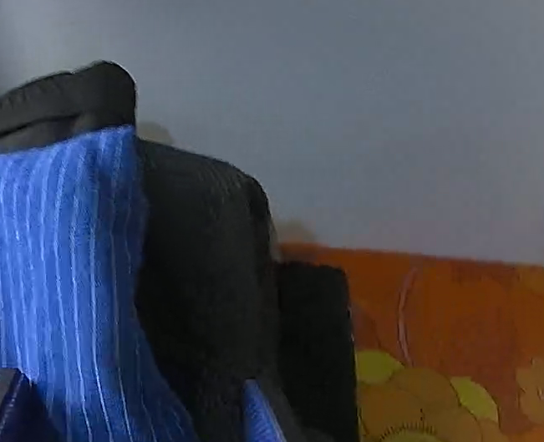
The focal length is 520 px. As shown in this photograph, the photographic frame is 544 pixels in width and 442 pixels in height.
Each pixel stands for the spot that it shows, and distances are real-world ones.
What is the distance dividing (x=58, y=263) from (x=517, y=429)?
30.7 centimetres

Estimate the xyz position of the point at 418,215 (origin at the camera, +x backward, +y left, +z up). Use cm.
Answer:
(-36.8, -10.8, 0.5)

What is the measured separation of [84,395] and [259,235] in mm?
124

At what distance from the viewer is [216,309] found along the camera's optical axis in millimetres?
174

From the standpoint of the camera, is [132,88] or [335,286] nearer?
[132,88]

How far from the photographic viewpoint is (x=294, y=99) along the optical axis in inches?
11.73

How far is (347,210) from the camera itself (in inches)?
14.23

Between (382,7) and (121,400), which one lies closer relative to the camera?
(121,400)

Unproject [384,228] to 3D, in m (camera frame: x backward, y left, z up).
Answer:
(-0.376, -0.084, -0.005)

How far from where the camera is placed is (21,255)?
118 millimetres

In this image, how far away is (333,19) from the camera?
0.264 m

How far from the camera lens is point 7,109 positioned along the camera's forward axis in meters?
0.185

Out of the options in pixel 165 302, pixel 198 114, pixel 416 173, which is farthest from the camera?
pixel 416 173

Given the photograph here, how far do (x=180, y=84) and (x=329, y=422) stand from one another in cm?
19.7

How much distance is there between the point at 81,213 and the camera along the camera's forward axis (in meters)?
0.119

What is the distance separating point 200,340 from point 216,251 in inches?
1.46

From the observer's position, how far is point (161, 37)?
0.264m

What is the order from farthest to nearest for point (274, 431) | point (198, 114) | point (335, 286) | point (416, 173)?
point (416, 173) → point (198, 114) → point (335, 286) → point (274, 431)

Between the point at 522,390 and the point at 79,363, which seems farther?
the point at 522,390

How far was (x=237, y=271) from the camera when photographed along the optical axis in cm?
19.0

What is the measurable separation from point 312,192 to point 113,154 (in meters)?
0.227

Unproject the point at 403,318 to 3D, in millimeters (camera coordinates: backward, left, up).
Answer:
(-344, -93, -64)

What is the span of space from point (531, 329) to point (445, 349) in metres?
0.089
